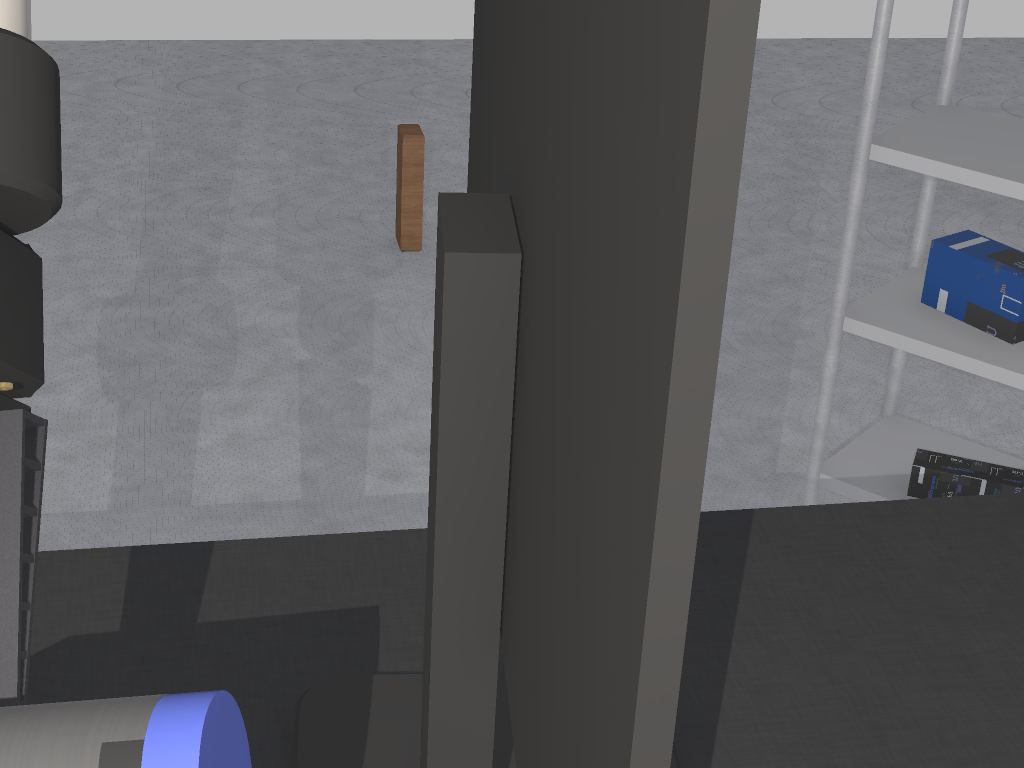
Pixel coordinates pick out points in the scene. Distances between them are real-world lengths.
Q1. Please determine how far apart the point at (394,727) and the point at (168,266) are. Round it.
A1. 269 centimeters

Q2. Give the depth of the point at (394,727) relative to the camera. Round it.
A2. 75 centimeters

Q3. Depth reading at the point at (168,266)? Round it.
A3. 333 centimeters

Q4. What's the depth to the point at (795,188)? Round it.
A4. 392 centimeters

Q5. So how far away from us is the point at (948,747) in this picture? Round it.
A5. 77 centimeters

